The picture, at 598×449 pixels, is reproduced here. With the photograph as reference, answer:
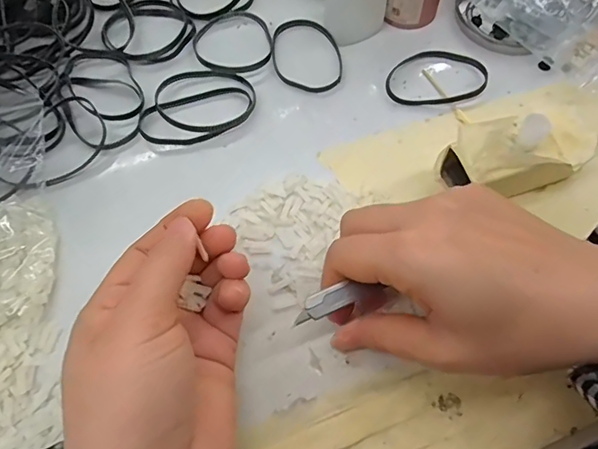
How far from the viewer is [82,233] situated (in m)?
0.27

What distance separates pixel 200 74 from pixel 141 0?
93mm

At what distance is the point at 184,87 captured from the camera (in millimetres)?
316

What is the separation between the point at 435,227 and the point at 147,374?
122 mm

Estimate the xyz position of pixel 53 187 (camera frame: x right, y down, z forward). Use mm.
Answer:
(-145, -22, 282)

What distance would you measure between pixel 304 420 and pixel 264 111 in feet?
0.63

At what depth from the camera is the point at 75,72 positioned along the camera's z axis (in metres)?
0.33

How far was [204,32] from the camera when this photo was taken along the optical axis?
34.5cm

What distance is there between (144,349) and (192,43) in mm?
245

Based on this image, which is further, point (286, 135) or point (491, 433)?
point (286, 135)

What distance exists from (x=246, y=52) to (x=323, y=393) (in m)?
0.23

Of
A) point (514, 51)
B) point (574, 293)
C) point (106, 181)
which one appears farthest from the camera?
point (514, 51)

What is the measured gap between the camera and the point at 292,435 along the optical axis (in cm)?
21.8

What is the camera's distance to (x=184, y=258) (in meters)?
0.20

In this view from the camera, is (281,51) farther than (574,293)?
Yes

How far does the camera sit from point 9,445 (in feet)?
0.72

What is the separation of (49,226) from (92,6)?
0.606 feet

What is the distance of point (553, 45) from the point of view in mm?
322

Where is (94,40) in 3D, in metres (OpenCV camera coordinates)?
(-0.149, -0.134, 0.349)

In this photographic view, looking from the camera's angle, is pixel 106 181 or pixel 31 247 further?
pixel 106 181

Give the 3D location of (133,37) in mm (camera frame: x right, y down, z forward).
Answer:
(-118, -133, 340)

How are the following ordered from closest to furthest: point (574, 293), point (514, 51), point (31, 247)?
1. point (574, 293)
2. point (31, 247)
3. point (514, 51)

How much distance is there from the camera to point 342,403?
22.7 centimetres
